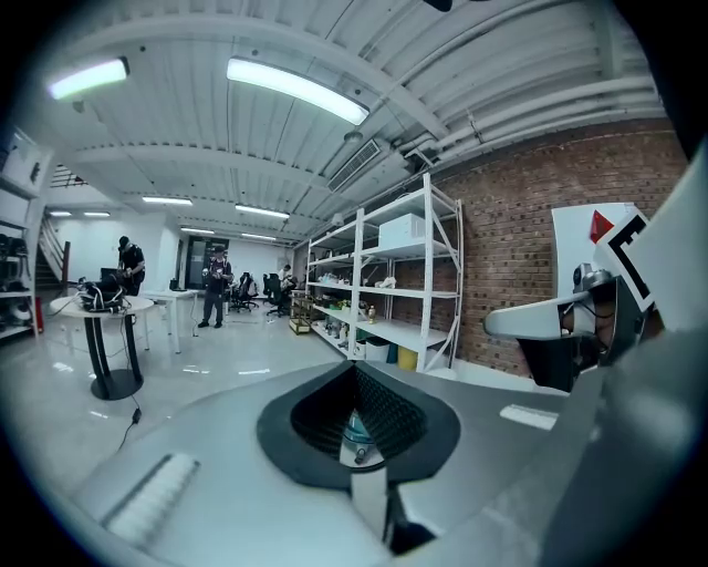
<question>Point (410,278) vs point (479,303): is the first one farther from the camera? Return a boolean.</question>
<answer>true</answer>
<question>Report the depth difference of point (259,259) with respect to point (460,145). I need it in feet. Tell me briefly.</question>
<answer>Measured from the camera, point (259,259) sits behind point (460,145) by 13.5 feet.</answer>
<question>Estimate how far from the lens point (399,271) is. I need it in feet. Tell me briefly.</question>
<answer>Seen from the camera, point (399,271) lies at a depth of 7.2 feet.</answer>
<question>i need the depth for point (259,178)
I need it in feet. Tell me briefly.</question>
<answer>Point (259,178) sits 8.5 feet from the camera.</answer>
<question>Depth of point (391,232) from the viewer? I need it in feet. Tell me briefly.</question>
<answer>The depth of point (391,232) is 5.2 feet.</answer>
<question>how far point (391,232) from point (259,259)
I need it in feet. Tell me briefly.</question>
<answer>The actual distance between point (391,232) and point (259,259) is close to 17.3 feet.</answer>
<question>How far apart are point (410,278) and point (259,178) in real space, point to point? I need it in feet. Tell me briefly.</question>
<answer>A string stretched from point (410,278) to point (259,178) would measure 10.3 feet.</answer>
